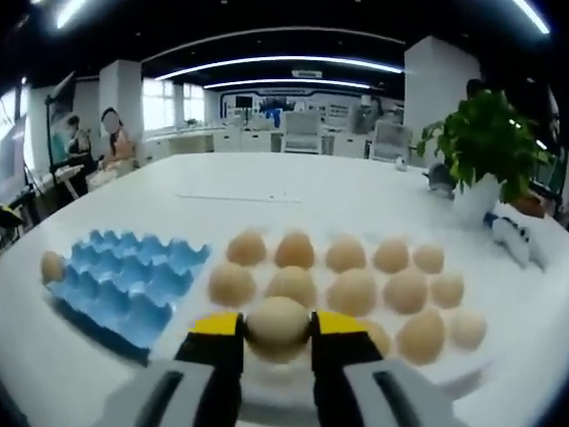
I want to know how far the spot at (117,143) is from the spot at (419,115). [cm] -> My estimate is 398.8 centimetres.
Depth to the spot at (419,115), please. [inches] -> The camera is 99.2 inches from the spot at (419,115).
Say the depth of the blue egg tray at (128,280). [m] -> Close to 0.178 metres.
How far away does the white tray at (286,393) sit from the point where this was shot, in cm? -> 9.3 centimetres, roughly.
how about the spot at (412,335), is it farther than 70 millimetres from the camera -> Yes
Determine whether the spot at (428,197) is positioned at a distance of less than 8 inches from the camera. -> No
